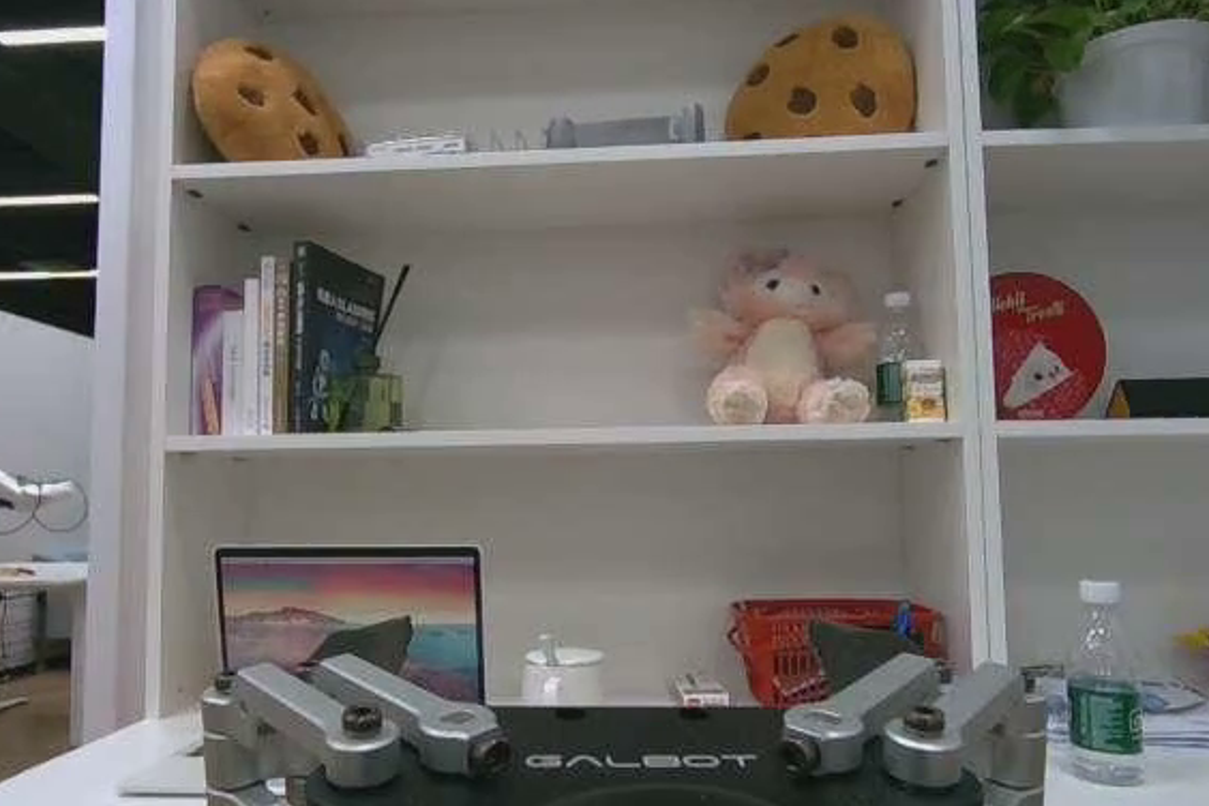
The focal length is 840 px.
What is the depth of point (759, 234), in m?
1.236
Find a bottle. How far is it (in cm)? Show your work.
Position in the image: (1102, 702)
Edge pixels: (1105, 581), (1105, 783)
Span in the image = 783 − 581 = 202 px
Real span ≈ 17.8 cm
Depth = focal length × real span / span in the image = 840 × 17.8 / 202 = 74.0 cm
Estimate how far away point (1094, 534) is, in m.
1.172
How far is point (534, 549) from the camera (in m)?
1.231
